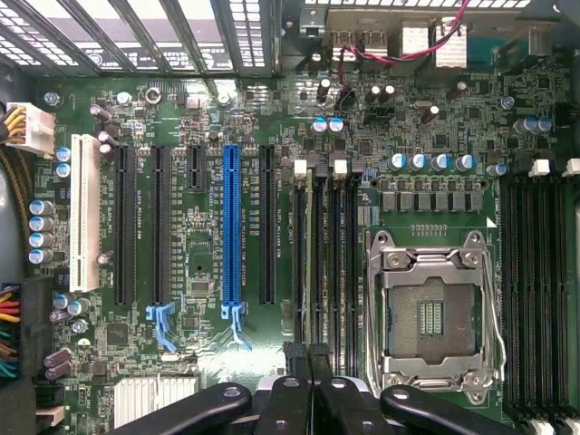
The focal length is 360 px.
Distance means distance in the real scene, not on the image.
range the spot at pixel (422, 173) to the spot at pixel (72, 222):
20.1 cm
range the spot at pixel (413, 244) to the spot at pixel (492, 173):
6.4 cm
sensor-to-spot at pixel (492, 173) distance:
21.2 cm
sensor-to-spot at pixel (317, 282) distance:
20.7 cm
depth of the spot at pixel (504, 385):
20.9 cm
